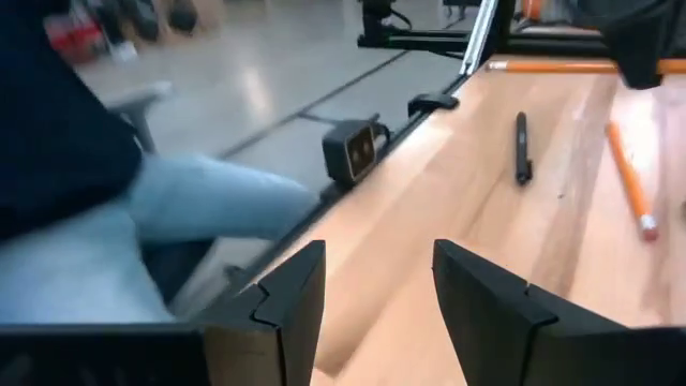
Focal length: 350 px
Q1. Along the tool's pointing axis, how far past the tip is the orange pencil at [629, 176]? Use centimeters.
A1. 17.9 centimeters

Q2. How much further along its pointing direction must the tool tip go to reach the level of the black pen? Use centimeters.
A2. 20.3 centimeters

Q3. Is the black pen on the gripper's right or left side?
A3. right

Q4. Estimate the left/right move needed to align the gripper with the orange pencil at [629, 176]. Use centimeters.
A4. right: 22.8 centimeters

